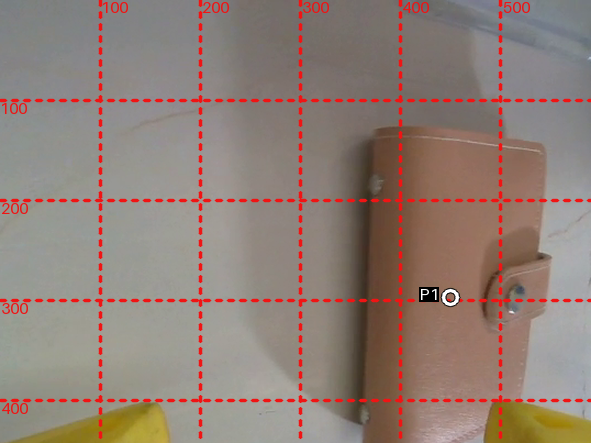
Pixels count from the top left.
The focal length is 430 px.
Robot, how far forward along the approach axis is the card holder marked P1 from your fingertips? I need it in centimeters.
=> 4.6
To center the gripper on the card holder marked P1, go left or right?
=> right
